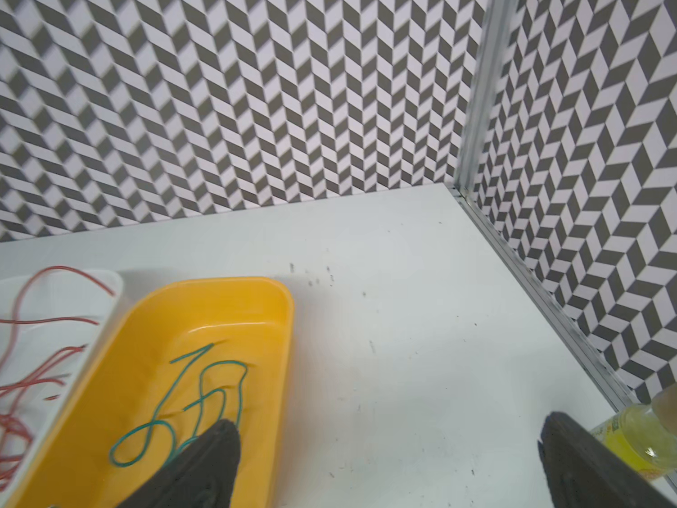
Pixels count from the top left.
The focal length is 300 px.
Estimate the distance from the camera to the spot at pixel (16, 361). Roughly 403 mm from the viewpoint.
What's farther from the viewpoint: the spot at pixel (153, 220) or the spot at pixel (667, 168)? The spot at pixel (153, 220), by depth.
Need the farther of the spot at pixel (286, 159) and the spot at pixel (34, 464) from the camera. It would be the spot at pixel (286, 159).
Work out how far the spot at pixel (674, 378) is from the camera's viewpoint. Depth: 285 mm.
